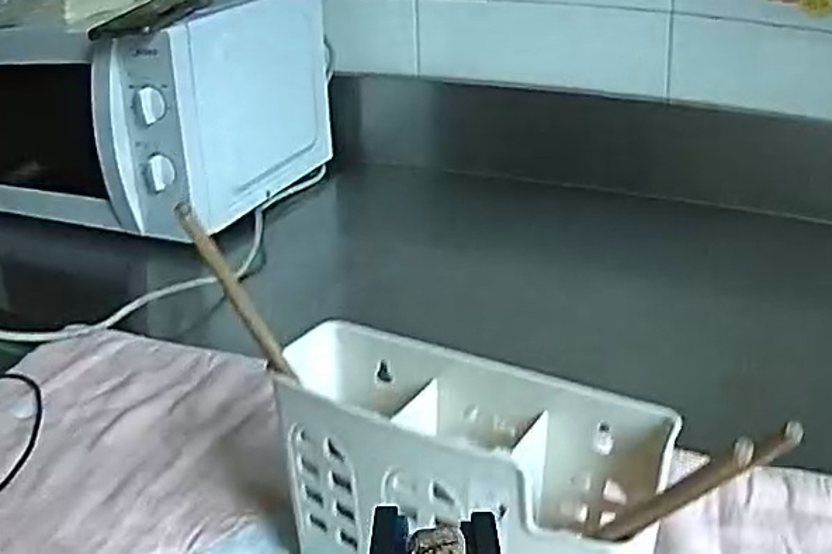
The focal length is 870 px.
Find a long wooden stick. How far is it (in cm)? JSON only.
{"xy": [232, 286], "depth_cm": 39.1}
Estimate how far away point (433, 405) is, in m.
0.45
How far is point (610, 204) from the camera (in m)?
1.03
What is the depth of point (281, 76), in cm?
100.3
